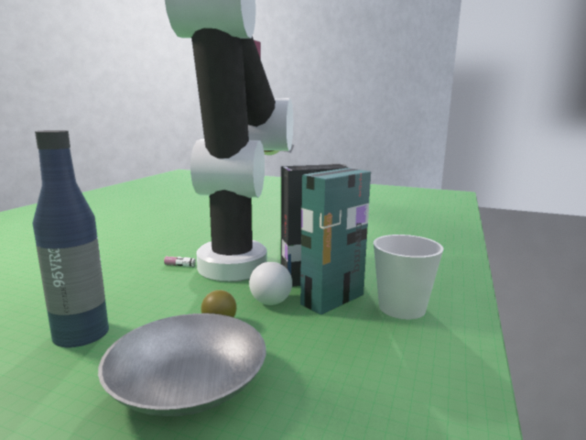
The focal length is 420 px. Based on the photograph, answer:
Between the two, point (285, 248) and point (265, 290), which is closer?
point (265, 290)

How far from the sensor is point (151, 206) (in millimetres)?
1067

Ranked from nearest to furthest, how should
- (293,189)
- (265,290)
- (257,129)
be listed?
1. (265,290)
2. (293,189)
3. (257,129)

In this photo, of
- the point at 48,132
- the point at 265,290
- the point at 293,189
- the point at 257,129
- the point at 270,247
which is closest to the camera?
the point at 48,132

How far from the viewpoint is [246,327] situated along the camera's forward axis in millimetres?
444

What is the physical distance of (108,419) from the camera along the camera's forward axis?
35.8cm

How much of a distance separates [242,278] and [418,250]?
0.847ft

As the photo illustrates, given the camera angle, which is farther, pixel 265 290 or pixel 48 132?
pixel 265 290

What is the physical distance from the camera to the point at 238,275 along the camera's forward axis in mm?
625

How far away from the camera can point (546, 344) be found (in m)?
2.030

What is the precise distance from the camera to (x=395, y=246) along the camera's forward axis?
1.875ft

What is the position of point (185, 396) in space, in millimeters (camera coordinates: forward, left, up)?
(380, 98, -160)

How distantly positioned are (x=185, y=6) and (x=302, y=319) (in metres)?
0.401

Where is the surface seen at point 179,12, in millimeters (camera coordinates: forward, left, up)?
(498, 135, 246)

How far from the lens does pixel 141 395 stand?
0.379 meters

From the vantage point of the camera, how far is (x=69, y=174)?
1.418ft

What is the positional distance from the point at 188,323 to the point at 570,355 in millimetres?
2105

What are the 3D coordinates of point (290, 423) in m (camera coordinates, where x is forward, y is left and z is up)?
(0.356, 0.002, -0.172)

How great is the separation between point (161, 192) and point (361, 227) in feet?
2.753

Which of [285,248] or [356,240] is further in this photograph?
[285,248]

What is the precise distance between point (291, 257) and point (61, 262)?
291 millimetres

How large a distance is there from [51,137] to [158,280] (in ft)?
0.925

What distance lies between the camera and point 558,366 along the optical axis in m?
1.861
